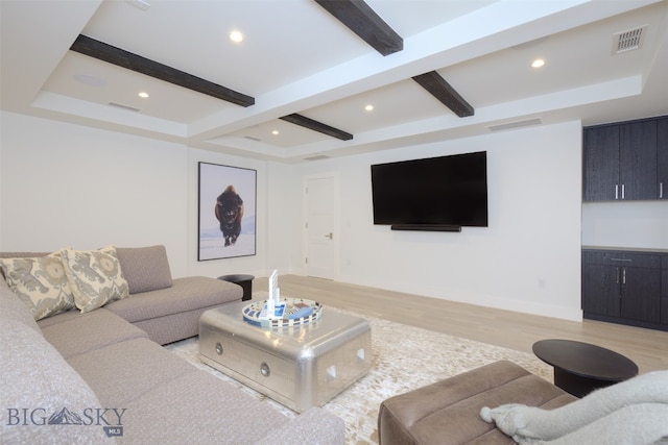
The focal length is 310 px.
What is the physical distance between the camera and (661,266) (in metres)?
3.46

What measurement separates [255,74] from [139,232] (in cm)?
310

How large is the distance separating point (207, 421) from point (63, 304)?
2.06 m

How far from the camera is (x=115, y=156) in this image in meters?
4.44

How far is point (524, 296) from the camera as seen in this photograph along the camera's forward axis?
421 cm

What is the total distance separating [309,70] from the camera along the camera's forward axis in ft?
9.89

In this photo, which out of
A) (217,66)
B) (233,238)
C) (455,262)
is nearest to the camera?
(217,66)

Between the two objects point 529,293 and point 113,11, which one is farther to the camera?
point 529,293

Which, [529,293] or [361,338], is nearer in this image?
[361,338]

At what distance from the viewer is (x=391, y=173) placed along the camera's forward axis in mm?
5234

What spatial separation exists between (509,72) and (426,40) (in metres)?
1.13

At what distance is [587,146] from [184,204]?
5853mm

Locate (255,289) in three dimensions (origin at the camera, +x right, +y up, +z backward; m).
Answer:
(-1.33, -1.13, -5.30)

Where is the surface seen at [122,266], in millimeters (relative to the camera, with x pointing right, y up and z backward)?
(-2066, -429, -3076)

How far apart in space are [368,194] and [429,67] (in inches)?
130

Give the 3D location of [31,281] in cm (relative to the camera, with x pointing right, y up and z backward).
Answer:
(-224, -44, -233)

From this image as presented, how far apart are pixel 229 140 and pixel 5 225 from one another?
297 cm

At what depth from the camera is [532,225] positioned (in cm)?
417

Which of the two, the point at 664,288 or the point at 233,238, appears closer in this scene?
the point at 664,288

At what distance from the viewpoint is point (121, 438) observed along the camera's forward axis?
109cm

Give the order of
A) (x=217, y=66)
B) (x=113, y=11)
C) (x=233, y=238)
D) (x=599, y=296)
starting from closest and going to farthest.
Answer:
(x=113, y=11)
(x=217, y=66)
(x=599, y=296)
(x=233, y=238)

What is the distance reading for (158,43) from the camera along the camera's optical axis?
2.56 metres

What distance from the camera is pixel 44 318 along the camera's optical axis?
2328 millimetres
